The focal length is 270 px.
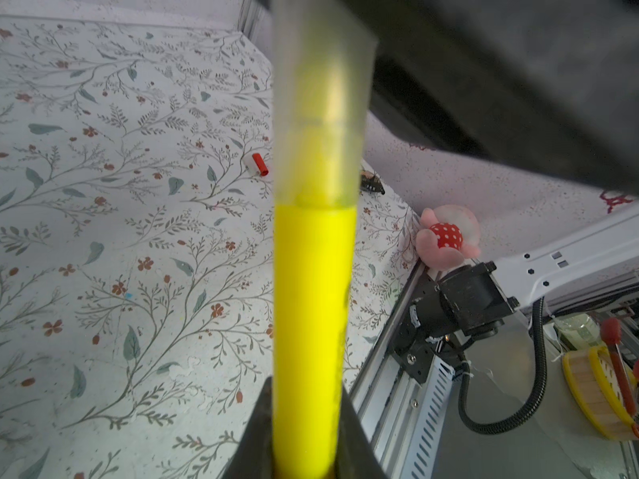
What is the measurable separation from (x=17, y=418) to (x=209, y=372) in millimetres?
145

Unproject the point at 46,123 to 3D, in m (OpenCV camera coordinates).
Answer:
(-0.348, -0.139, 0.322)

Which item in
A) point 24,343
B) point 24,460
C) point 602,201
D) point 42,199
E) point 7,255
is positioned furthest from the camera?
point 602,201

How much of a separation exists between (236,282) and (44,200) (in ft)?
0.74

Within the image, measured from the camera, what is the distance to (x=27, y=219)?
263mm

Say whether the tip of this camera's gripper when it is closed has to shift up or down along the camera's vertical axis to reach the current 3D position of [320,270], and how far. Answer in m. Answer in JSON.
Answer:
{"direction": "up", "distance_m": 0.045}

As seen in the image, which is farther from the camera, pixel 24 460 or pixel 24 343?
pixel 24 343

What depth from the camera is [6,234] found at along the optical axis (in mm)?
248

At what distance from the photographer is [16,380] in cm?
20.6

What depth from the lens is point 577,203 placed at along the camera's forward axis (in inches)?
21.80

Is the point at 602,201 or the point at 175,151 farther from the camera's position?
the point at 602,201

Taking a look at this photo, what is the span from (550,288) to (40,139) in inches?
25.01

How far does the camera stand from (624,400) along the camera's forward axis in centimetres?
55.5

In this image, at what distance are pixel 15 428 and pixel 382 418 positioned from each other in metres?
0.36

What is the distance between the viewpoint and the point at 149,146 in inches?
15.08

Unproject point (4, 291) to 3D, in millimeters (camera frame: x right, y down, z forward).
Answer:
(-286, 44, 228)

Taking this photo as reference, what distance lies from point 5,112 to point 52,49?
0.15 meters

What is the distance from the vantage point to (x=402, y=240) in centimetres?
58.6

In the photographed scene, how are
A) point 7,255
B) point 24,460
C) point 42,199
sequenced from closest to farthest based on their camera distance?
point 24,460
point 7,255
point 42,199

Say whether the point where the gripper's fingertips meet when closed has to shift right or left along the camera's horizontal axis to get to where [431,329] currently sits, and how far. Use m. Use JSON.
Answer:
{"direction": "right", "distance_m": 0.183}

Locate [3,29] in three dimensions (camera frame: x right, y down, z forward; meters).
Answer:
(-0.454, -0.284, 0.356)

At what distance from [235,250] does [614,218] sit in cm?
44.4

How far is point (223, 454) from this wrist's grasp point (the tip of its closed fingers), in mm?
230

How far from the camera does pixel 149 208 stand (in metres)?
0.34

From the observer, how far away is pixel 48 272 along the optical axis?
251 millimetres

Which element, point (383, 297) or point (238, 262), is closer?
point (238, 262)

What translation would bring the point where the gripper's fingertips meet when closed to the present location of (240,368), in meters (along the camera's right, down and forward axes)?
(-0.084, 0.085, 0.204)
